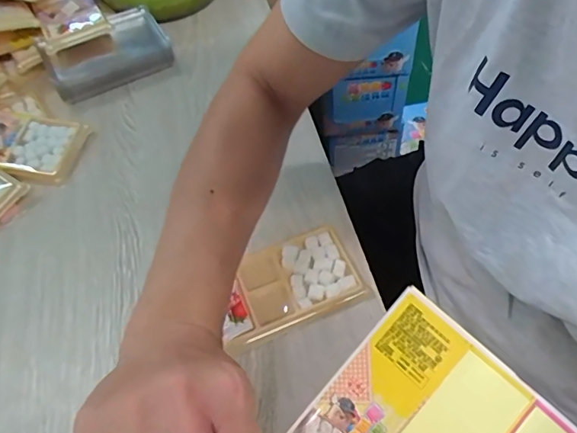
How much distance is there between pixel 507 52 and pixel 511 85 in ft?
0.06

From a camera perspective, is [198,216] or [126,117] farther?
[126,117]

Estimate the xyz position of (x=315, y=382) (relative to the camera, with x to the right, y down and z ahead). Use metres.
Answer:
(0.021, 0.125, 0.357)

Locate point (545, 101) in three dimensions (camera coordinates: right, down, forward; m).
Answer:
(0.125, -0.056, 0.217)

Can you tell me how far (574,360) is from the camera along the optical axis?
1.010ft

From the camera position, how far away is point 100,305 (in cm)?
40.6

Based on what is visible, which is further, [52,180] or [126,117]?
[126,117]

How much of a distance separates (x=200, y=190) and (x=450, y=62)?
0.585ft

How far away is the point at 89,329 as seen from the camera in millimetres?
397

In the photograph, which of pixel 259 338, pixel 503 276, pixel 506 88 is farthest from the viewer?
pixel 259 338

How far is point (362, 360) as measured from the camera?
0.26 m

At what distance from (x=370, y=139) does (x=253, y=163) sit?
1.877 ft

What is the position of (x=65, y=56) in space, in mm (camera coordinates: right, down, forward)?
(-268, -194, 562)

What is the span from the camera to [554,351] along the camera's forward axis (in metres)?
0.31

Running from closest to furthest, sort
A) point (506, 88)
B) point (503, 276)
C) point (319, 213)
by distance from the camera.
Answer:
point (506, 88), point (503, 276), point (319, 213)

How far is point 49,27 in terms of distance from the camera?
0.55 m

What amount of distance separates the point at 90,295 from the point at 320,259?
20.1cm

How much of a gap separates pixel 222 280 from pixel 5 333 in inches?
9.23

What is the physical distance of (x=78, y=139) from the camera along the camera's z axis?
1.665ft

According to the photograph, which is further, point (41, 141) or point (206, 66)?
point (206, 66)

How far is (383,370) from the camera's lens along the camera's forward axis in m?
0.26

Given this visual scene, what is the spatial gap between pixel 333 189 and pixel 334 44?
0.590 feet

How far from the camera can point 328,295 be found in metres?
0.38
